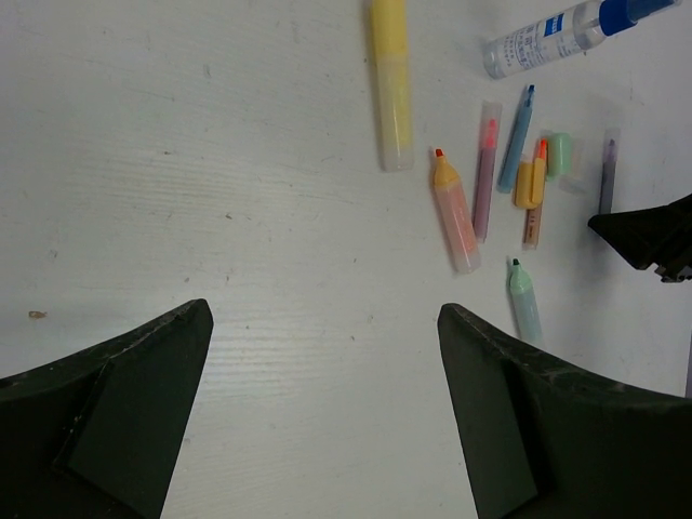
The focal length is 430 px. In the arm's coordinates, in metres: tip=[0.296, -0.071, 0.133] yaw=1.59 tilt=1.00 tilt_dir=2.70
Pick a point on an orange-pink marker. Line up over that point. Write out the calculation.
Orange-pink marker: at (448, 183)
Where the gripper would land: (215, 287)
Error right in the picture ≈ 0.175 m
Error up in the picture ≈ 0.074 m
Picture right, in the arm's axes = (cos(yaw), sin(yaw)) = (cos(1.59), sin(1.59)) = (-0.019, 1.000)
Picture up, in the arm's axes = (-sin(yaw), cos(yaw)) = (-1.000, -0.019)
Move = error right * picture right + error up * picture up = 0.175 * (-0.019, 1.000) + 0.074 * (-1.000, -0.019) = (-0.077, 0.174) m
Goal = tip + move = (0.296, -0.071) + (-0.077, 0.174) = (0.219, 0.103) m
Length of the move = sqrt((-0.077)^2 + 0.174^2) = 0.190 m
Lined up already (within 0.02 m)? 0.190 >= 0.02, so no
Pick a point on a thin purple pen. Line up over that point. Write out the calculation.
Thin purple pen: at (491, 108)
Where the gripper would land: (215, 287)
Error right in the picture ≈ 0.236 m
Error up in the picture ≈ 0.143 m
Picture right, in the arm's axes = (cos(yaw), sin(yaw)) = (cos(1.59), sin(1.59)) = (-0.019, 1.000)
Picture up, in the arm's axes = (-sin(yaw), cos(yaw)) = (-1.000, -0.019)
Move = error right * picture right + error up * picture up = 0.236 * (-0.019, 1.000) + 0.143 * (-1.000, -0.019) = (-0.147, 0.233) m
Goal = tip + move = (0.296, -0.071) + (-0.147, 0.233) = (0.149, 0.162) m
Length of the move = sqrt((-0.147)^2 + 0.233^2) = 0.275 m
Lined up already (within 0.02 m)? 0.275 >= 0.02, so no
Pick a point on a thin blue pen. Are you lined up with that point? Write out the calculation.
Thin blue pen: at (508, 178)
Where the gripper would land: (215, 287)
Error right in the picture ≈ 0.256 m
Error up in the picture ≈ 0.085 m
Picture right, in the arm's axes = (cos(yaw), sin(yaw)) = (cos(1.59), sin(1.59)) = (-0.019, 1.000)
Picture up, in the arm's axes = (-sin(yaw), cos(yaw)) = (-1.000, -0.019)
Move = error right * picture right + error up * picture up = 0.256 * (-0.019, 1.000) + 0.085 * (-1.000, -0.019) = (-0.090, 0.254) m
Goal = tip + move = (0.296, -0.071) + (-0.090, 0.254) = (0.206, 0.183) m
Length of the move = sqrt((-0.090)^2 + 0.254^2) = 0.269 m
Lined up (within 0.02 m)? 0.269 >= 0.02, so no
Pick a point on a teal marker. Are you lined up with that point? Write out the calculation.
Teal marker: at (524, 305)
Where the gripper would land: (215, 287)
Error right in the picture ≈ 0.286 m
Error up in the picture ≈ -0.028 m
Picture right, in the arm's axes = (cos(yaw), sin(yaw)) = (cos(1.59), sin(1.59)) = (-0.019, 1.000)
Picture up, in the arm's axes = (-sin(yaw), cos(yaw)) = (-1.000, -0.019)
Move = error right * picture right + error up * picture up = 0.286 * (-0.019, 1.000) + (-0.028) * (-1.000, -0.019) = (0.023, 0.287) m
Goal = tip + move = (0.296, -0.071) + (0.023, 0.287) = (0.319, 0.216) m
Length of the move = sqrt(0.023^2 + 0.287^2) = 0.288 m
Lined up (within 0.02 m)? 0.288 >= 0.02, so no
